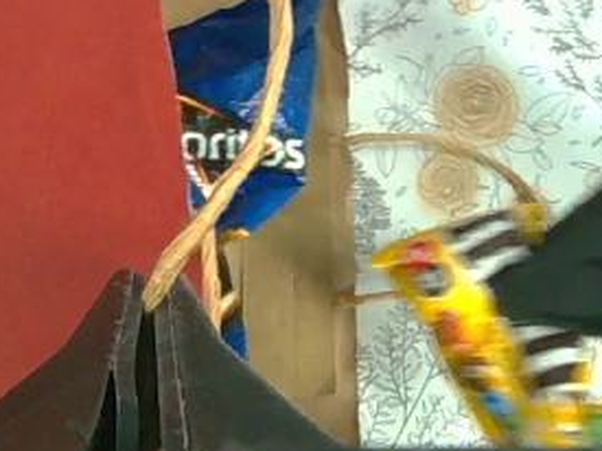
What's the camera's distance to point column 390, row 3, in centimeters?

Point column 390, row 3 lies at roughly 41.9 centimeters from the camera.

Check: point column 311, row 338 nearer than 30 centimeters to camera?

No

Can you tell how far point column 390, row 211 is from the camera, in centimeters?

Point column 390, row 211 appears at a camera distance of 40.2 centimeters.

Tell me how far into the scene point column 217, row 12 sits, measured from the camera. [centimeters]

In camera coordinates, point column 217, row 12 has a depth of 33.6 centimeters.

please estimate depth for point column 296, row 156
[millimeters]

The estimated depth of point column 296, row 156 from the camera is 307 millimeters.

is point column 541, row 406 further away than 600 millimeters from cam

No

